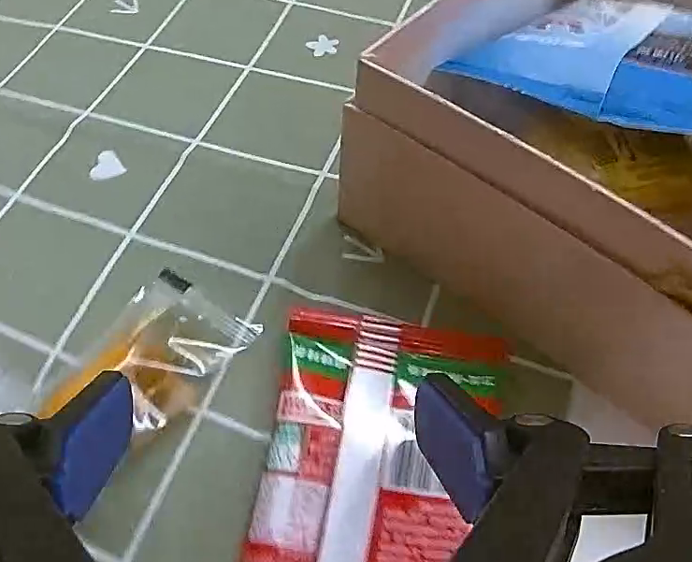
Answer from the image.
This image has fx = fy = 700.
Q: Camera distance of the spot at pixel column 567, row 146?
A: About 20.7 centimetres.
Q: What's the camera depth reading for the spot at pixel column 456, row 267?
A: About 20.5 centimetres.
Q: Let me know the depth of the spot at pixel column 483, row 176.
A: About 17.6 centimetres.
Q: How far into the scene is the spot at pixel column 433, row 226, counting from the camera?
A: About 20.0 centimetres.
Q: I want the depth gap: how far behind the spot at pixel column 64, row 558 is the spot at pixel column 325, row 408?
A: About 12.0 centimetres.
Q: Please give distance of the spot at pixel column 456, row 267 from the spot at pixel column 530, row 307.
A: About 2.5 centimetres.
